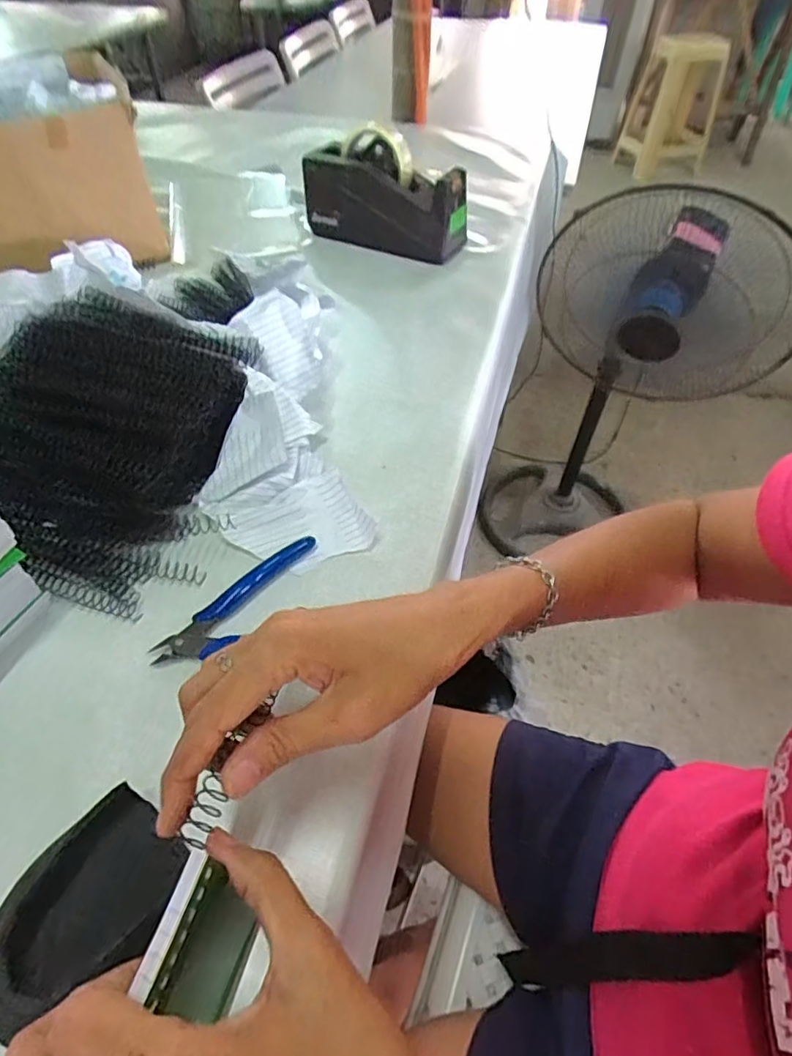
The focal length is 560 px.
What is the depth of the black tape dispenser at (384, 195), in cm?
69.4
